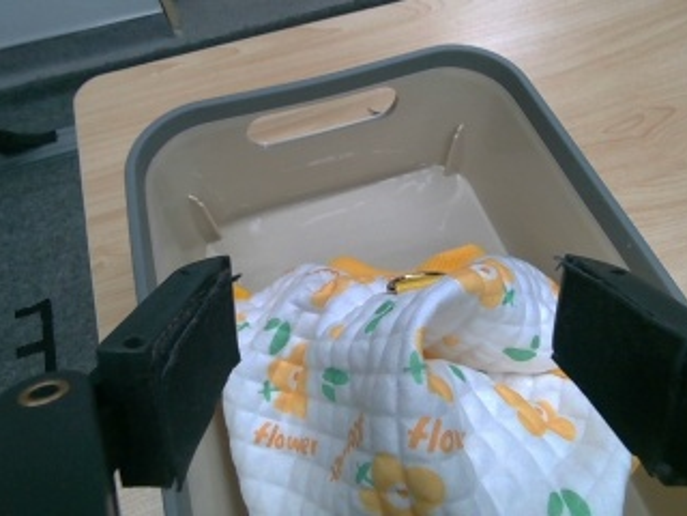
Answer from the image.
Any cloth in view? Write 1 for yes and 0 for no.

1

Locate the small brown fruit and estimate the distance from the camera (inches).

I don't see the small brown fruit anywhere in the frame.

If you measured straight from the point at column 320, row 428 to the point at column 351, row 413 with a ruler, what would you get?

roughly 0.9in

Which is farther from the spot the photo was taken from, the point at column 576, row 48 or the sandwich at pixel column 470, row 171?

No sandwich in view, so I can't say.

